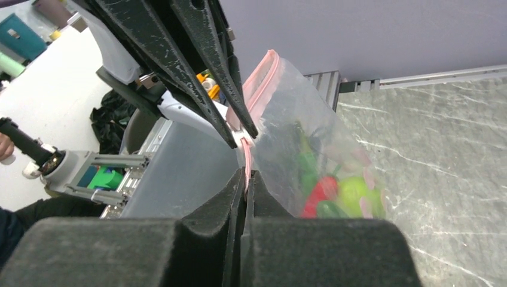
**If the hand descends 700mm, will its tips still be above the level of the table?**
No

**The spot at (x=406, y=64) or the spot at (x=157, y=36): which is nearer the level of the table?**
The spot at (x=406, y=64)

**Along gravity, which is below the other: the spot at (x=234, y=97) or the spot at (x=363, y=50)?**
The spot at (x=363, y=50)

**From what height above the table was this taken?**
430mm

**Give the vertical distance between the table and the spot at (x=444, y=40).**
46mm

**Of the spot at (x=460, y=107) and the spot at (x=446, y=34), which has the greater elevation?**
The spot at (x=446, y=34)

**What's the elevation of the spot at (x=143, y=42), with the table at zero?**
388mm

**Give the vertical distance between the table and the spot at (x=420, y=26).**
84mm

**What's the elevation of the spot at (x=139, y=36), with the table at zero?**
391mm

